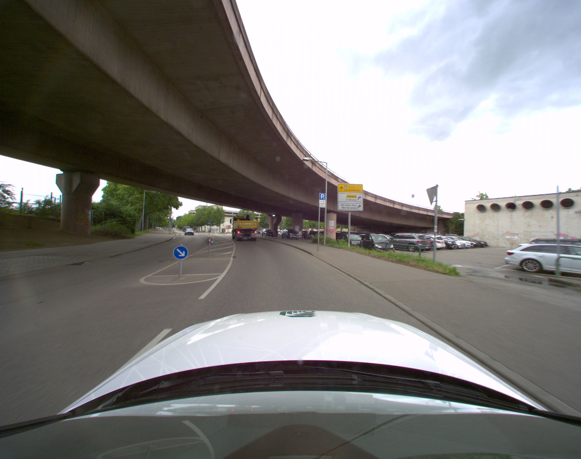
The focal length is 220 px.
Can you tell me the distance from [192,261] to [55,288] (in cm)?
471

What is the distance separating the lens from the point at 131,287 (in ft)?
19.1

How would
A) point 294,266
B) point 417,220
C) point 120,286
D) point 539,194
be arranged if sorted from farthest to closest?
1. point 417,220
2. point 539,194
3. point 294,266
4. point 120,286

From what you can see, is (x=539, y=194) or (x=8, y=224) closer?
(x=8, y=224)

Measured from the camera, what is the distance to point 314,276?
6920 mm

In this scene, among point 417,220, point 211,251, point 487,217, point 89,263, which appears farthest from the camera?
point 417,220

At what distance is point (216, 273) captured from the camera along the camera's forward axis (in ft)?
24.5

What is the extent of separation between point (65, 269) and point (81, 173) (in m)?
16.9

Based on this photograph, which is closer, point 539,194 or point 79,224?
point 79,224

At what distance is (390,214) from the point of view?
45.8 meters

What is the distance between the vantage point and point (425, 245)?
19544 millimetres

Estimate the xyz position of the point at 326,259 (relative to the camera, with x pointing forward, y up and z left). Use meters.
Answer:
(10.34, -1.46, -1.52)

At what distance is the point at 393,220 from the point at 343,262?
42.1 metres

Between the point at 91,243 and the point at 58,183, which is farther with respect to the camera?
the point at 58,183

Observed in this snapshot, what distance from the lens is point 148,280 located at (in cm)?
652

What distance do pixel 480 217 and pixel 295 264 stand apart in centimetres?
3466

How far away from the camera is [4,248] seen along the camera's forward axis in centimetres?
1240

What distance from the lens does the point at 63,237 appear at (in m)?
17.8

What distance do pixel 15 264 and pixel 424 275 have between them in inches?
599

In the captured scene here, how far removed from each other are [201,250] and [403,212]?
43372mm

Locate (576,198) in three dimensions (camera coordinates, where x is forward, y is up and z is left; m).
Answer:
(24.21, 3.30, -31.39)

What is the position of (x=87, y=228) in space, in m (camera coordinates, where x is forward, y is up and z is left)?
(21.24, -0.06, 20.18)

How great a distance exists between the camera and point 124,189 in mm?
41923
